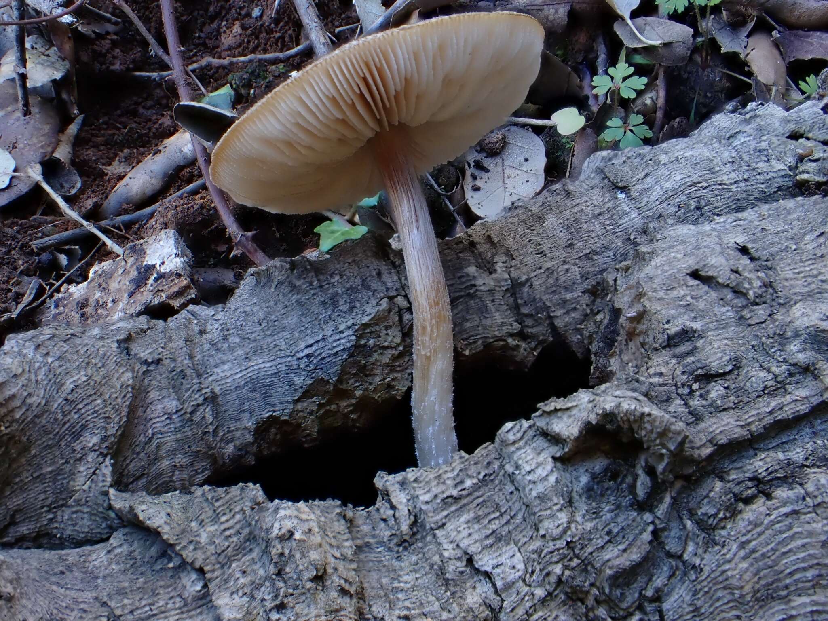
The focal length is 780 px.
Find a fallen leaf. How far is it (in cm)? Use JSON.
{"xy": [504, 173], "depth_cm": 19.0}
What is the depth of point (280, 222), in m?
0.196
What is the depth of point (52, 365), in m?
0.123
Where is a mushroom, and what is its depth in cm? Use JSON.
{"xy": [389, 148], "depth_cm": 14.5}
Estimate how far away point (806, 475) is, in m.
0.104
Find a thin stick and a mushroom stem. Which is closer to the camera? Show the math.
Thin stick: pixel (231, 61), depth ~ 21.5 cm
Mushroom stem: pixel (422, 302), depth ~ 13.6 cm
Depths: 13.6 < 21.5
Closer to the camera: mushroom stem
